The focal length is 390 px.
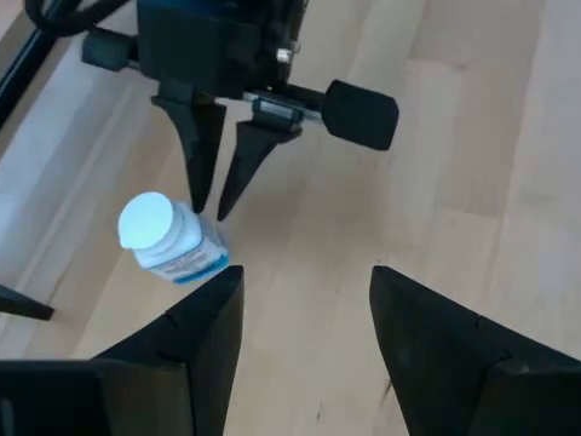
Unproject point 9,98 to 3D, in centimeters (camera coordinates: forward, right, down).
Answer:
(44.7, -33.5, -14.2)

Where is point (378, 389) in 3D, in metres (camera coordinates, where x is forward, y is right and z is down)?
(0.251, 0.056, 0.110)

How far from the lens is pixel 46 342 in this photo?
1.049 feet

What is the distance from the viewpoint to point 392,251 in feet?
0.931

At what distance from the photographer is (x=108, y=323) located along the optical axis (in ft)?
1.029

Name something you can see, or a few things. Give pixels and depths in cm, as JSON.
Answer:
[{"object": "bottle", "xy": [171, 240], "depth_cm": 24.2}]

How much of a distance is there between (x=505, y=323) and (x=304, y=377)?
13.3cm

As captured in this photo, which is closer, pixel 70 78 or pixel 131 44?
pixel 131 44

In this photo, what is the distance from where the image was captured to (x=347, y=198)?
308 millimetres

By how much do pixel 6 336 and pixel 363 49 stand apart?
41.1 centimetres

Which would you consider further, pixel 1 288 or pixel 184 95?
pixel 1 288

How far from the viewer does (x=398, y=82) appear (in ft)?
1.107

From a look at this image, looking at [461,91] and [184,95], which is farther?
[461,91]

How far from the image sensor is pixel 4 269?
0.360 metres

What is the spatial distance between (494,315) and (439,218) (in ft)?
0.239

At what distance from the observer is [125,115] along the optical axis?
40.2 centimetres

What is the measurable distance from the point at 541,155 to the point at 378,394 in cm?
20.2

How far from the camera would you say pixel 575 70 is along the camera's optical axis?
12.01 inches
